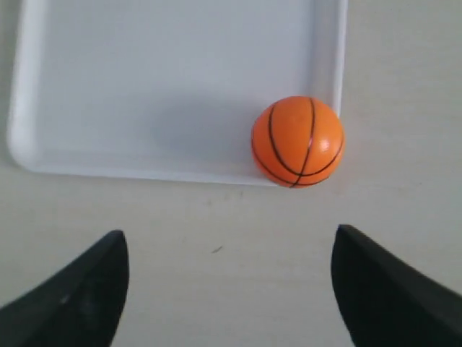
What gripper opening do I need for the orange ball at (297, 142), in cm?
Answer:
About 5.6 cm.
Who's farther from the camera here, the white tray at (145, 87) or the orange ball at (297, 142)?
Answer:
The white tray.
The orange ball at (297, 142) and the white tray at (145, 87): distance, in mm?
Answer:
About 143 mm.
